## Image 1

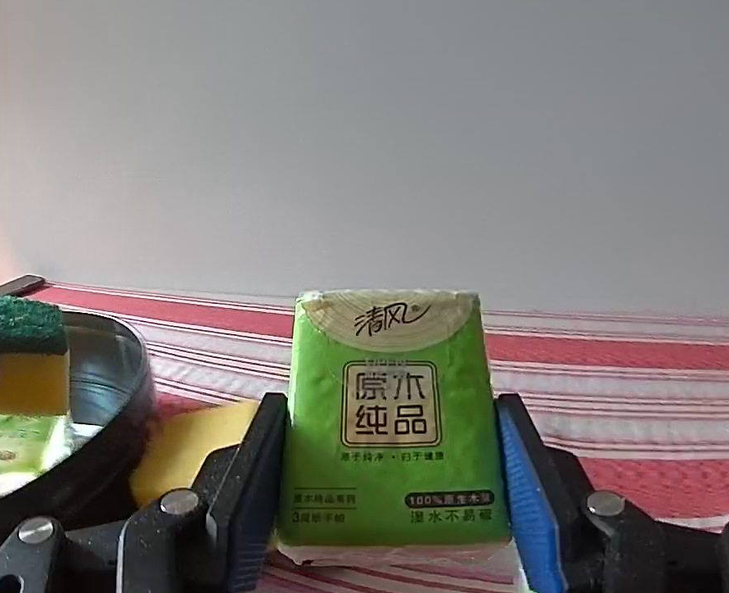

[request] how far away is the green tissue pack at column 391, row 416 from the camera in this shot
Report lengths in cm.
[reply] The green tissue pack at column 391, row 416 sits 10.8 centimetres from the camera.
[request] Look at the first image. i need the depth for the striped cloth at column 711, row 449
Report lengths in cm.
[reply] The estimated depth of the striped cloth at column 711, row 449 from the camera is 22.8 centimetres.
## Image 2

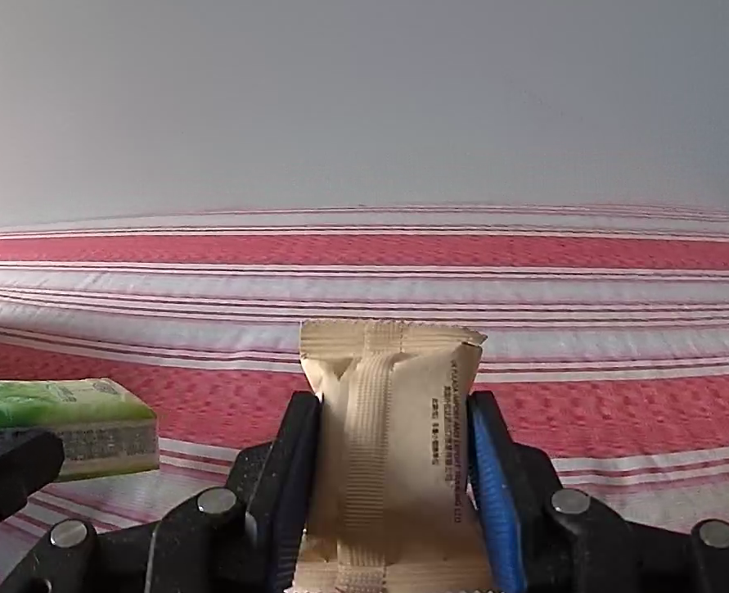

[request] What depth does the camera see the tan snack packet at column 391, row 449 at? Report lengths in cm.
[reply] The distance from the camera to the tan snack packet at column 391, row 449 is 10.1 centimetres.
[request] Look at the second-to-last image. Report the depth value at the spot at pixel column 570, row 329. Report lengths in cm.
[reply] The range from the camera to the spot at pixel column 570, row 329 is 39.9 centimetres.
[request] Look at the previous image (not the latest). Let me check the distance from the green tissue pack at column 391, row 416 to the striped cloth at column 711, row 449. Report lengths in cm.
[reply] The 3D distance between the green tissue pack at column 391, row 416 and the striped cloth at column 711, row 449 comes to 23.5 centimetres.
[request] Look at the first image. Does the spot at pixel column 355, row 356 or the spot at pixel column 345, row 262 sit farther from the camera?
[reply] Between the spot at pixel column 355, row 356 and the spot at pixel column 345, row 262, the more distant from the lens is the spot at pixel column 345, row 262.
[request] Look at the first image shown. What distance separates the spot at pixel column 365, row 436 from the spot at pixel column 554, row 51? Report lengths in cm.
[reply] distance from the spot at pixel column 365, row 436 to the spot at pixel column 554, row 51 is roughly 38.1 centimetres
